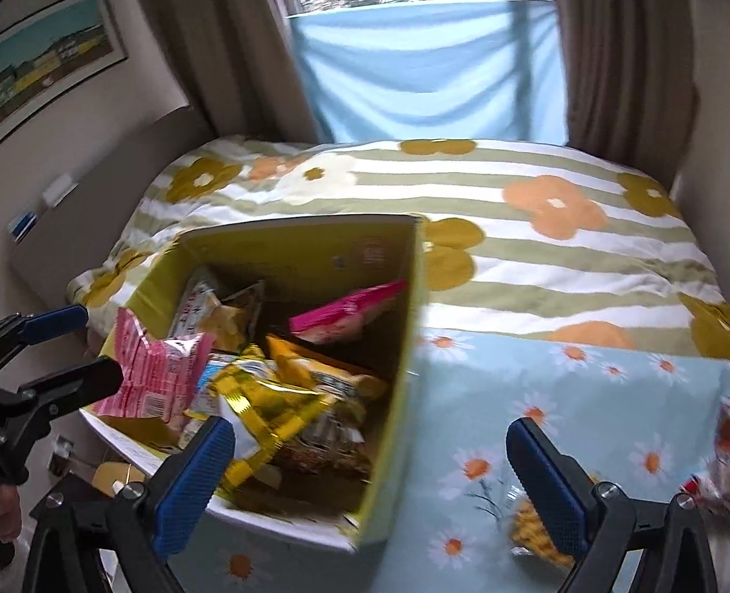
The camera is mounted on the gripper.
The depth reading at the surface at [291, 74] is 112.1 cm.
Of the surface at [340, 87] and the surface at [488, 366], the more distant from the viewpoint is the surface at [340, 87].
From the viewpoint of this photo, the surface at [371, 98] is 122.6 cm away.
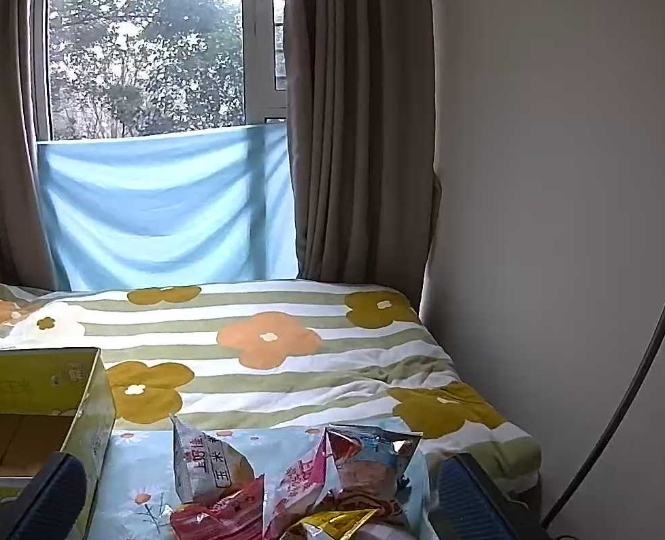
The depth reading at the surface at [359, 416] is 80.6 cm.
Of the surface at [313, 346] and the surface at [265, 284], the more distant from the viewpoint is the surface at [265, 284].
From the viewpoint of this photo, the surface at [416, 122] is 155.8 cm away.
